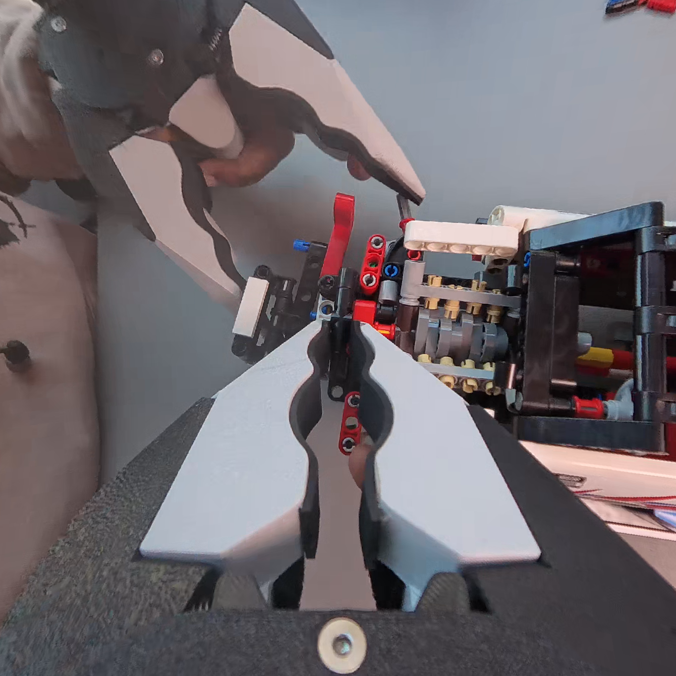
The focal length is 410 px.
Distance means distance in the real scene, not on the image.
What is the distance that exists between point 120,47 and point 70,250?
7.57 inches

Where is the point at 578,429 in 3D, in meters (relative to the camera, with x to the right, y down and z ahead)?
(0.068, 0.026, 0.112)

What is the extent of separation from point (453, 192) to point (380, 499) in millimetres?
224

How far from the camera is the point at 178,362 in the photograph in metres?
0.281

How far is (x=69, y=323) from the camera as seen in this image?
285 millimetres

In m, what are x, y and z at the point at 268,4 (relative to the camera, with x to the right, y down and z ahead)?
(-0.027, -0.129, 0.167)

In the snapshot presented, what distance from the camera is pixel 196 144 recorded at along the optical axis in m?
0.191

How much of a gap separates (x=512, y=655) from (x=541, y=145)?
26.5 centimetres

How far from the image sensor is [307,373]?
104 mm

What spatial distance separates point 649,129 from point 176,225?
25.0cm

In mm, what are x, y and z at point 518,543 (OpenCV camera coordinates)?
(29, 33, 63)

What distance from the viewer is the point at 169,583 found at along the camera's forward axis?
0.058 m

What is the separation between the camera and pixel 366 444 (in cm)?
15.0

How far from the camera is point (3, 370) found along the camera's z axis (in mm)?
240

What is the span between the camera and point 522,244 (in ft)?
0.467

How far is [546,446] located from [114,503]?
114mm

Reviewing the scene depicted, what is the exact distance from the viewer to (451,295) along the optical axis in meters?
0.149
